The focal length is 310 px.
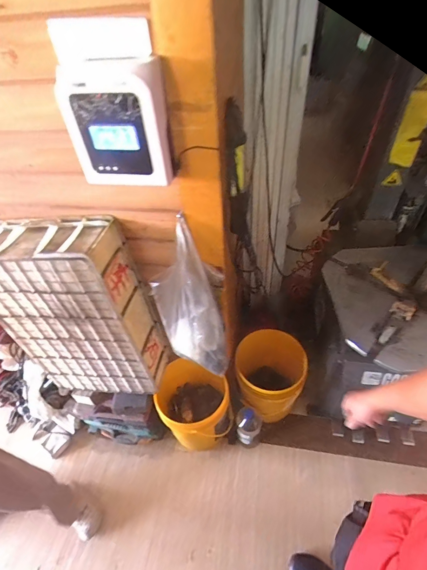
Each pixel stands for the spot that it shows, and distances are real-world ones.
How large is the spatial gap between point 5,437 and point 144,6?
1684 millimetres

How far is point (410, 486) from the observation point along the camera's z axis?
3.801 feet

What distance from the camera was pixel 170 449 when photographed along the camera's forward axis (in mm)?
1332

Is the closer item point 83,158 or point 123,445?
point 83,158

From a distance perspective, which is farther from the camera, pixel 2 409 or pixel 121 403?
pixel 2 409

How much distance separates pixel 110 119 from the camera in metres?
0.54

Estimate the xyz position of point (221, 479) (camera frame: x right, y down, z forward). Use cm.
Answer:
(3.3, 78.2, 123.3)

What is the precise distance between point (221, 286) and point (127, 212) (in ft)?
1.06

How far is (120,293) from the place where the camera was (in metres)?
0.87

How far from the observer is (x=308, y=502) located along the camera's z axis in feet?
3.79

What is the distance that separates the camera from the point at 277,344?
4.475 ft

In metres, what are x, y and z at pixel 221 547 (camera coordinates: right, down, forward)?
(0.029, 0.932, 1.090)

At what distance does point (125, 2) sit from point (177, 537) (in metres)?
1.50

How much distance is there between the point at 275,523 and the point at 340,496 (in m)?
0.27

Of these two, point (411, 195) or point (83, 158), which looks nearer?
point (83, 158)

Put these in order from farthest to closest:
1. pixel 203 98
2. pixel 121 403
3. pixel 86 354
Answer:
pixel 121 403
pixel 86 354
pixel 203 98

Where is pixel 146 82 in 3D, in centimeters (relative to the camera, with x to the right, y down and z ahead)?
(-10.7, -32.4, 48.9)

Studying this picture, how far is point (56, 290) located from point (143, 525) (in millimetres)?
972

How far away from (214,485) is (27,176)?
1254mm

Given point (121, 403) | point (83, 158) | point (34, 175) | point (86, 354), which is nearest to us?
point (83, 158)

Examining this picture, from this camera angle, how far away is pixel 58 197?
79.6 cm

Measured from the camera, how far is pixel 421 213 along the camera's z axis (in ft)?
4.66

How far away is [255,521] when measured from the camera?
1.13 m
